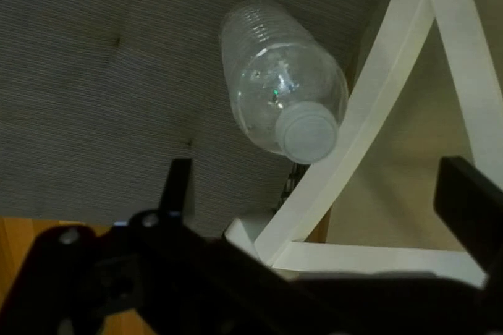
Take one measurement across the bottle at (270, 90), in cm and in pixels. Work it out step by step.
Physical size ≈ 6.0 cm
Edge pixels: (237, 122), (319, 44)
Size in pixels = √((319 - 237)² + (122 - 44)²) = 113 px
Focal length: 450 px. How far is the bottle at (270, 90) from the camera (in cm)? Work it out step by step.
Distance = focal length · physical size / size in pixels = 450 · 6.0 / 113 = 23.9 cm
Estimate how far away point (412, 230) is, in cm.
75.1
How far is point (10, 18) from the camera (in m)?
0.344
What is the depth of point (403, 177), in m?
0.779
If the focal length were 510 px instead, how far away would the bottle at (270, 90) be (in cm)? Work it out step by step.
Distance = focal length · physical size / size in pixels = 510 · 6.0 / 113 = 27.1 cm
